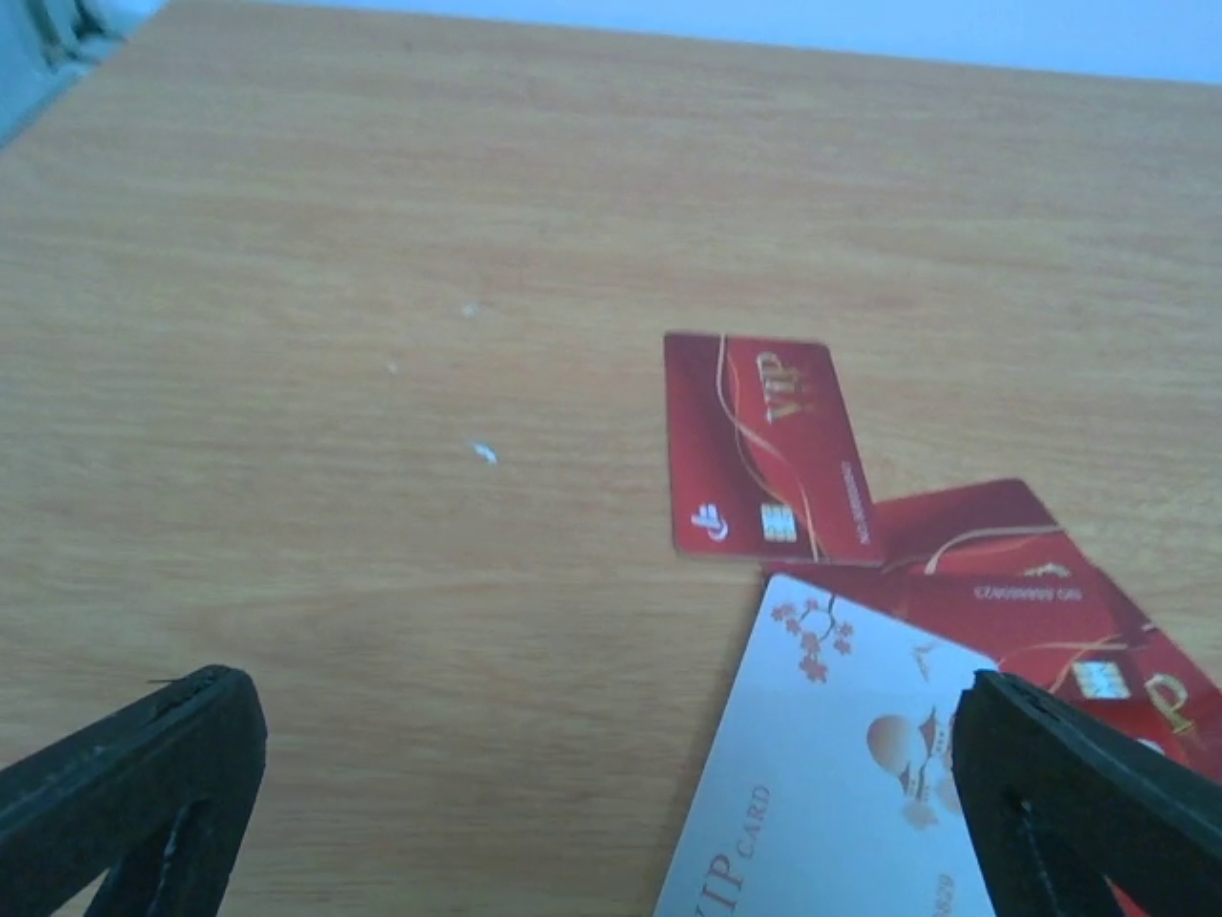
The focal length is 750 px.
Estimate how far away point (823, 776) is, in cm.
15.2
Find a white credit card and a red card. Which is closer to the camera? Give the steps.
White credit card: pixel (825, 807), depth ≈ 14.8 cm
Red card: pixel (766, 463), depth ≈ 21.1 cm
Comparison: 14.8 < 21.1
Answer: white credit card
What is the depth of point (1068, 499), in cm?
21.1
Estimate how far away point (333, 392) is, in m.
0.217
